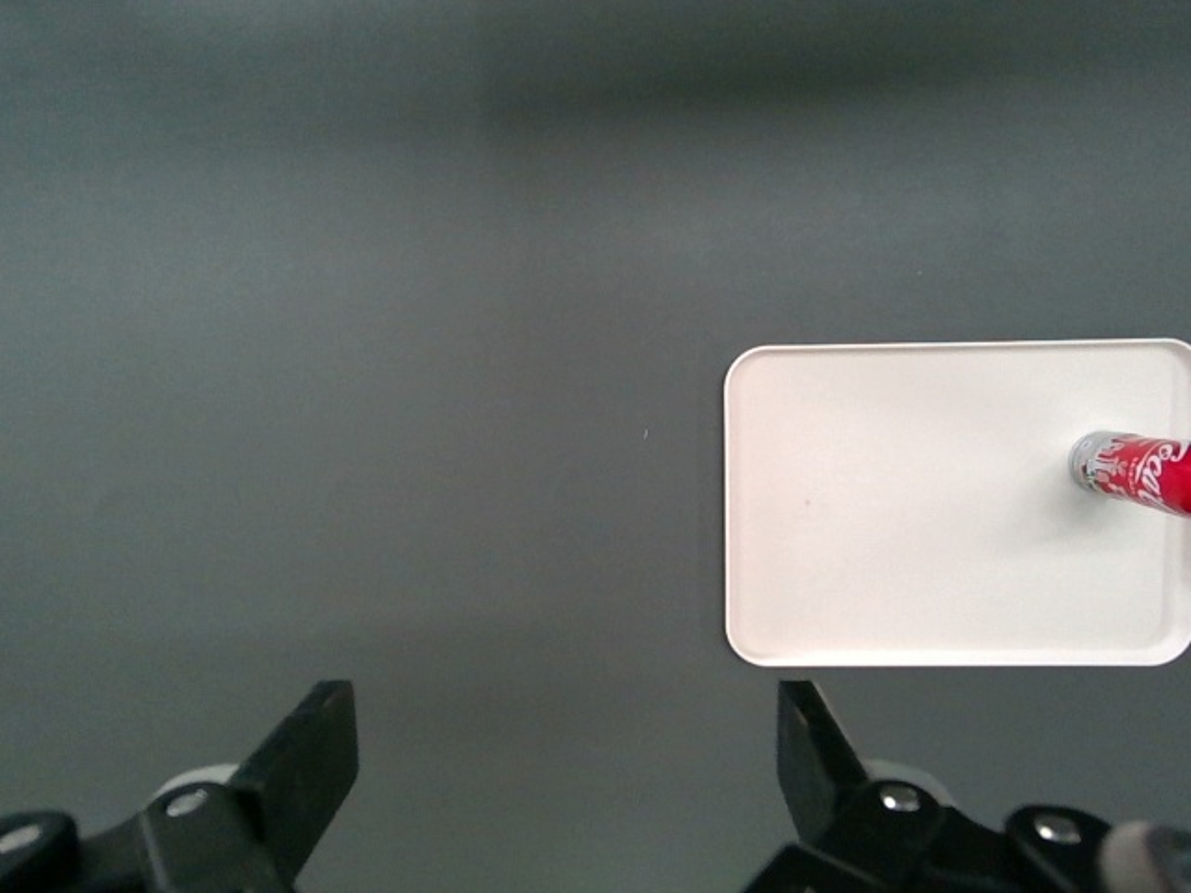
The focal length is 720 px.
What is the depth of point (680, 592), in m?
0.613
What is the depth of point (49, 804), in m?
0.663
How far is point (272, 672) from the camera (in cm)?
64.0
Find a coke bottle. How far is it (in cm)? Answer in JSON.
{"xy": [1136, 471], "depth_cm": 49.8}
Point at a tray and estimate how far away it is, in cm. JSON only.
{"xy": [894, 523], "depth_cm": 59.5}
